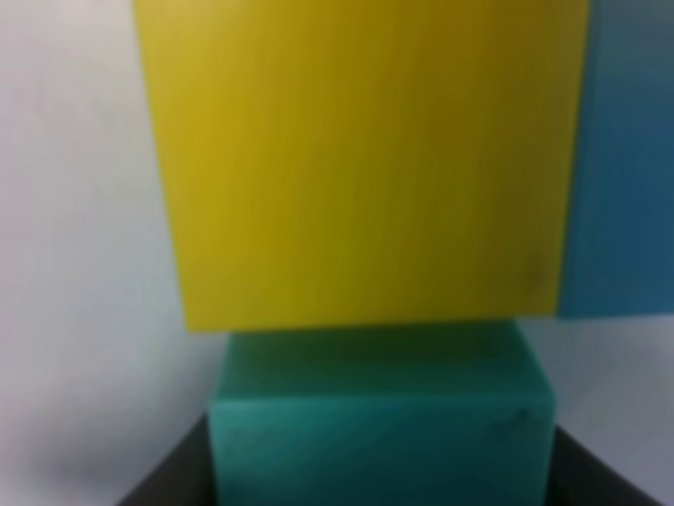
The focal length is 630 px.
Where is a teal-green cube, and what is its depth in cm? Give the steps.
Pixel: (380, 422)
Edges: (210, 414), (553, 414)
Span in pixels = 553 - 210 = 343 px
Actual span: about 4.4 cm
Distance from the camera = focal length * actual span / span in pixels = 630 * 4.4 / 343 = 8.1 cm
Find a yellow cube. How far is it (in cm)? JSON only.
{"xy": [358, 159], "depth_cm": 6.9}
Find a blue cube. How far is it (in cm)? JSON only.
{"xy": [627, 178], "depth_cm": 7.3}
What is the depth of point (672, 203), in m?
0.074
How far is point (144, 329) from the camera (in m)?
0.115
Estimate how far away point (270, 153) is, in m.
0.068
